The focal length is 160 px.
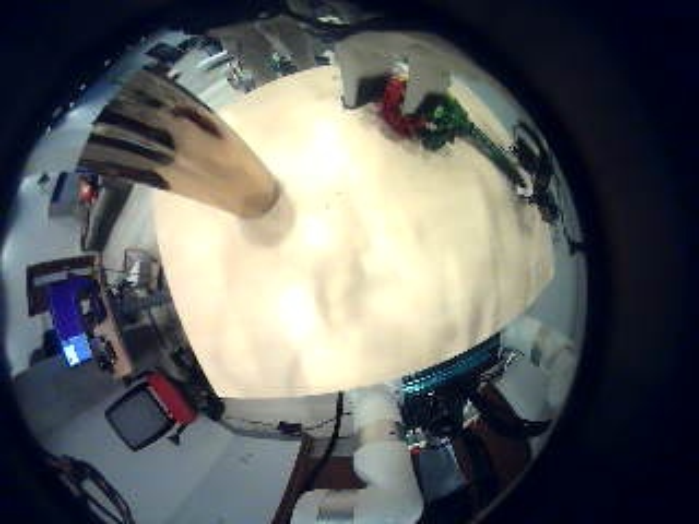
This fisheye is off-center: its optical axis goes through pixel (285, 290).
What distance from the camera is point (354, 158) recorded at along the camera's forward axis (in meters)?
0.238

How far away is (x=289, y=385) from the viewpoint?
13.89 inches

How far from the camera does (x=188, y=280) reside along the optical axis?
38.4cm

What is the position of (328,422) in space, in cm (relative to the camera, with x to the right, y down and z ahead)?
(37.7, 122.3, 123.0)

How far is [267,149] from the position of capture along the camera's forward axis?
0.278 m

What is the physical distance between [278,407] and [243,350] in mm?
1359

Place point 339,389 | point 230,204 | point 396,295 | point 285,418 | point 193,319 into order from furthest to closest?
point 285,418 → point 193,319 → point 339,389 → point 396,295 → point 230,204

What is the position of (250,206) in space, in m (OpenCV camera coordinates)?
(-0.062, -0.138, 0.247)

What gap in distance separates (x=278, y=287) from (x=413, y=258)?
25.8cm

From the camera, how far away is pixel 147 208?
4.752 feet

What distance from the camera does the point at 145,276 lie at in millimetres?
1357

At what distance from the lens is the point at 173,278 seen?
39.9cm

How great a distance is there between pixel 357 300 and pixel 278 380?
0.847 feet

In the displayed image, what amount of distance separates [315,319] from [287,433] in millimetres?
1739

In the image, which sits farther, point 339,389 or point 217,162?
point 339,389

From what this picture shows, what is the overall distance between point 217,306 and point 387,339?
0.375 meters

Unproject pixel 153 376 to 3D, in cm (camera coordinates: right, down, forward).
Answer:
(-101.6, 65.7, 92.8)

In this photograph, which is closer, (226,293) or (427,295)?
(427,295)

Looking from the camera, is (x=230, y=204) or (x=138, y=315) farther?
(x=138, y=315)

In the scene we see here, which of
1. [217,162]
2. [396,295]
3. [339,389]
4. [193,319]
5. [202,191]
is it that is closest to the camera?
[217,162]

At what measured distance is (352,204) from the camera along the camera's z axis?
257 millimetres

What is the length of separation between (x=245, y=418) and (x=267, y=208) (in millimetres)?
2013

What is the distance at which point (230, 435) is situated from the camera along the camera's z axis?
144.9cm
